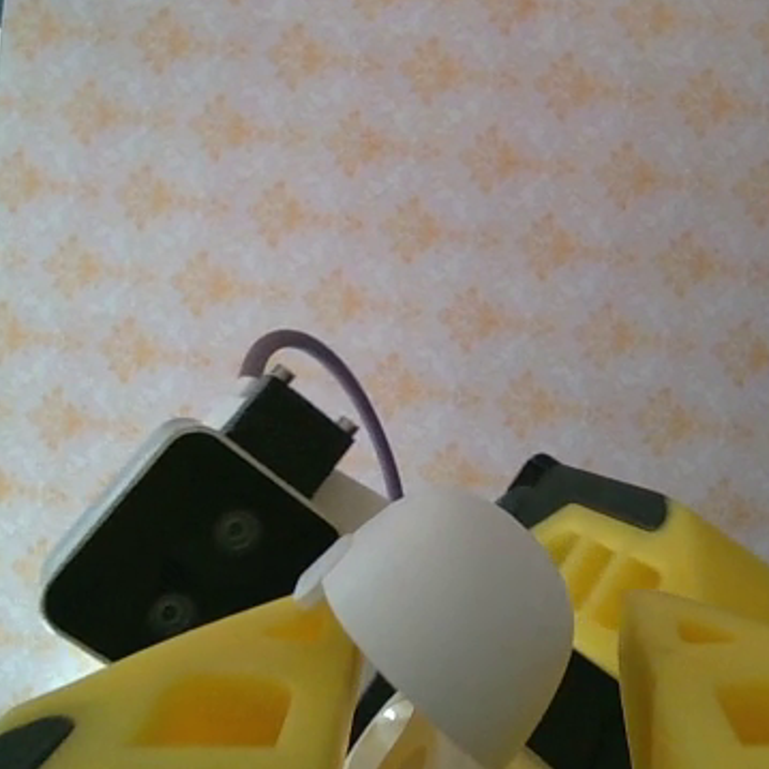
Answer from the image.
The left/right gap between the gripper fingers and the lid located at (455, 626) measures 5 millimetres left.
From the lens, the lid located at (455, 626) is about 72 millimetres away.
